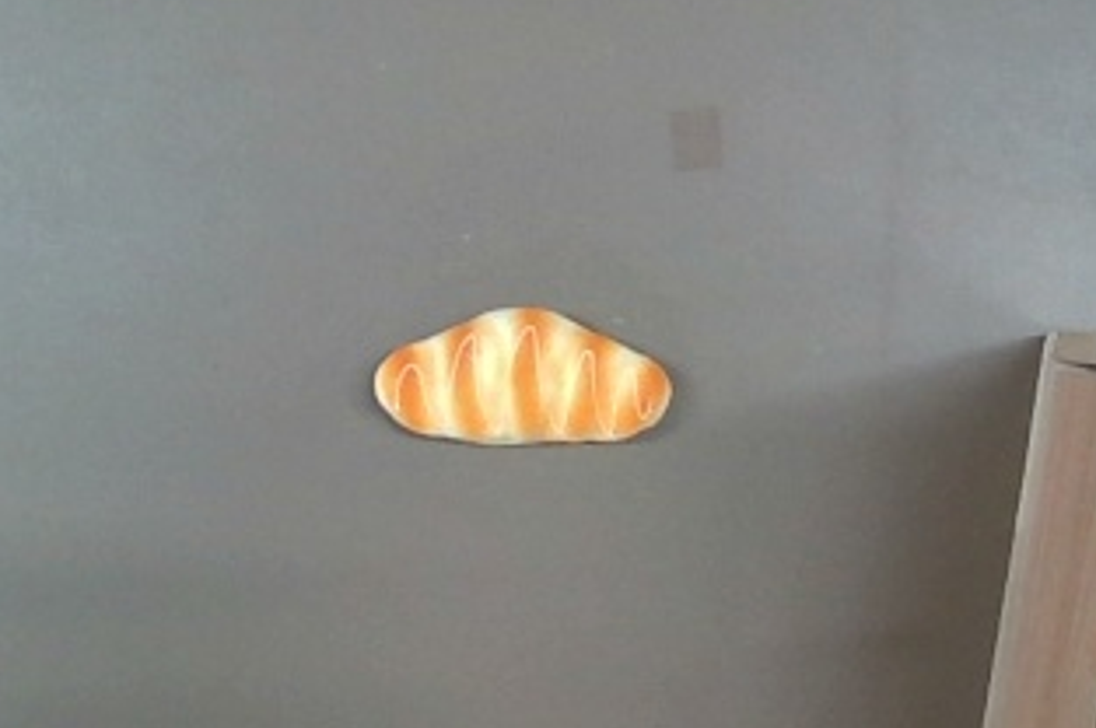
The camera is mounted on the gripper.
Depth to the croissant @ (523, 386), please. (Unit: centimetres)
61.8 cm
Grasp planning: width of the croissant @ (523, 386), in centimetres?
6.1 cm
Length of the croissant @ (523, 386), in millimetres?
134 mm
